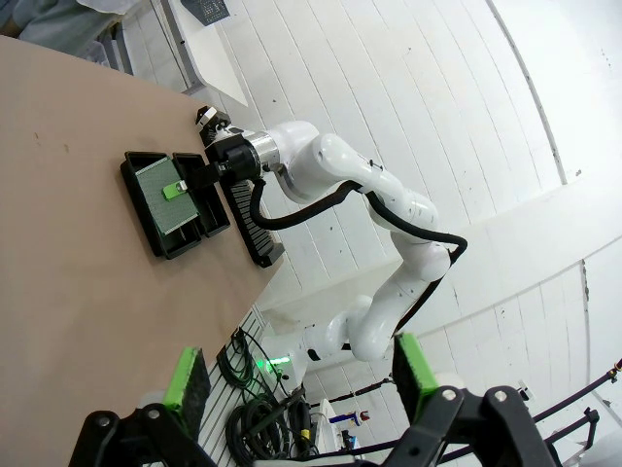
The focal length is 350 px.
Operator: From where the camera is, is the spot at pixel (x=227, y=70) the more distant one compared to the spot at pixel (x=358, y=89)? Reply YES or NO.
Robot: NO
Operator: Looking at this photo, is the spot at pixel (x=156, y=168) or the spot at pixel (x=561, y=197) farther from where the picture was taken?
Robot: Of the spot at pixel (x=156, y=168) and the spot at pixel (x=561, y=197), the one sitting further away is the spot at pixel (x=561, y=197).
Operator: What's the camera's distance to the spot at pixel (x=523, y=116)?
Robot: From where the picture was taken, the spot at pixel (x=523, y=116) is about 1.93 meters away.
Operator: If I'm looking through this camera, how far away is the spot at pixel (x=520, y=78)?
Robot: The photo places the spot at pixel (x=520, y=78) at a depth of 1.87 meters.
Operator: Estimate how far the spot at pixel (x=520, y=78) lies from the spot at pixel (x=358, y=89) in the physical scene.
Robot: The actual distance between the spot at pixel (x=358, y=89) and the spot at pixel (x=520, y=78) is close to 1.13 meters.
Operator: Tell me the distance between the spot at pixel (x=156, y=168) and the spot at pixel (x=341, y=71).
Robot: The vector from the spot at pixel (x=156, y=168) to the spot at pixel (x=341, y=71) has a length of 1.77 meters.
